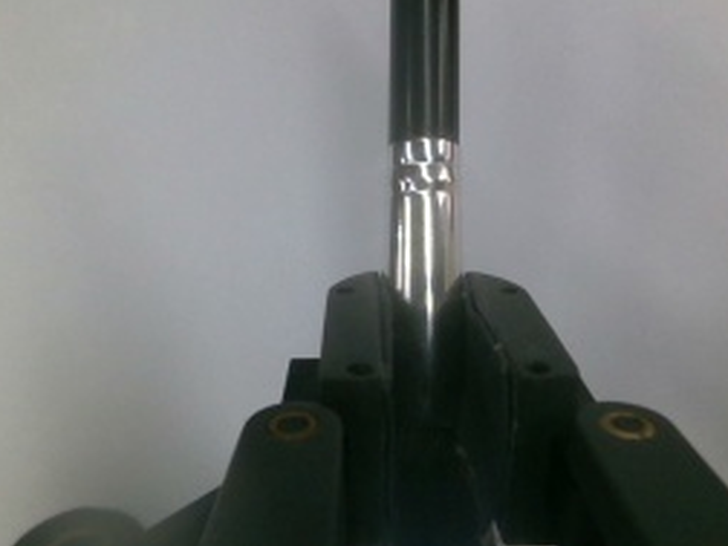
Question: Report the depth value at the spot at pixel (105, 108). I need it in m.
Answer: It's 0.197 metres away.

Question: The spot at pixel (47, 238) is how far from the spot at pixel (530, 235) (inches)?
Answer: The distance is about 5.3 inches.

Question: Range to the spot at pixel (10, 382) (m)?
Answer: I'd estimate 0.165 metres.

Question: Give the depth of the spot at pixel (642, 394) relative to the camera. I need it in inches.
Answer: Depth: 5.7 inches.

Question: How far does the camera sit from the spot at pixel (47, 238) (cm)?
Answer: Roughly 18.1 centimetres.

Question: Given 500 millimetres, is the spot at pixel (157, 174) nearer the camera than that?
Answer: Yes.

